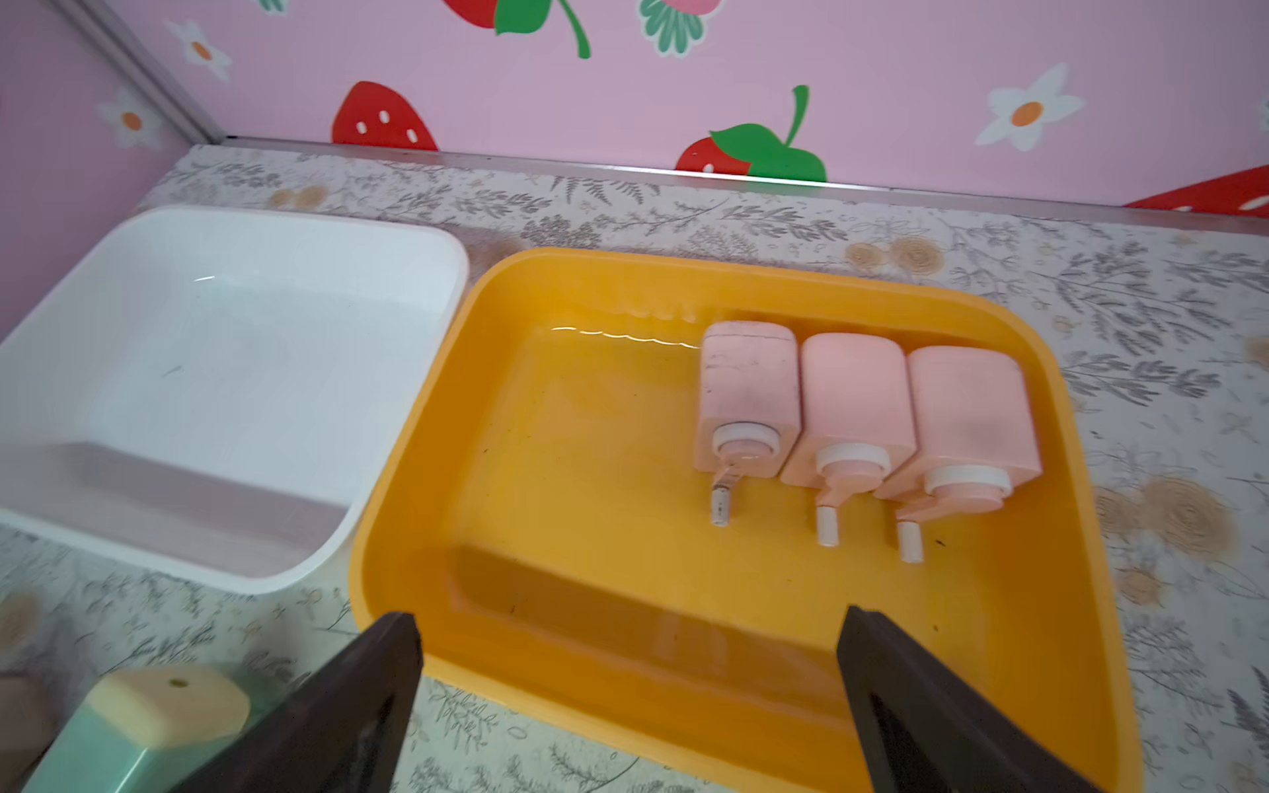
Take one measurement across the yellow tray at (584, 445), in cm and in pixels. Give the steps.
Physical size ≈ 35.7 cm
Opposite edges: (374, 491), (1108, 565)
Apparent size = √((1108 - 374)² + (565 - 491)²) = 738 px
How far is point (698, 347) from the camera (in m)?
0.347
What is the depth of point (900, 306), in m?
0.274
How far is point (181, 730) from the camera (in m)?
0.209
